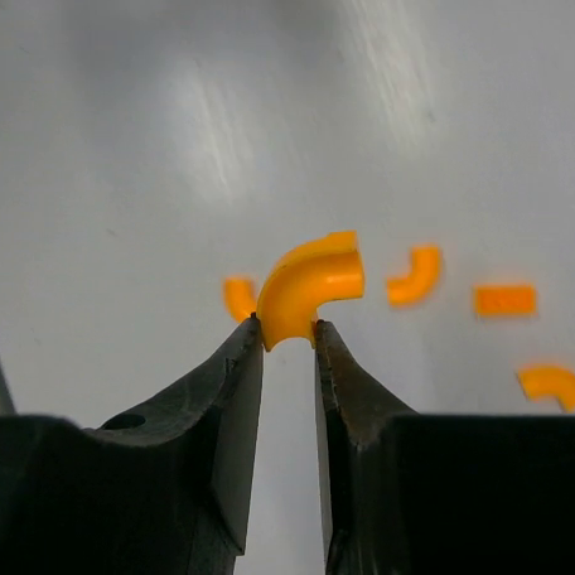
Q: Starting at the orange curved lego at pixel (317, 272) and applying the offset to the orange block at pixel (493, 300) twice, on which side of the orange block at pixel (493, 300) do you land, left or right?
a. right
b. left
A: a. right
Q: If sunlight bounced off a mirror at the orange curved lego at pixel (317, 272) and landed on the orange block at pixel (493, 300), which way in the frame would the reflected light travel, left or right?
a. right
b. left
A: a. right
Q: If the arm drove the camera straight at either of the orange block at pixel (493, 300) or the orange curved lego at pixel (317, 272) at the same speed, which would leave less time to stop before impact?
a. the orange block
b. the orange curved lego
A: b. the orange curved lego
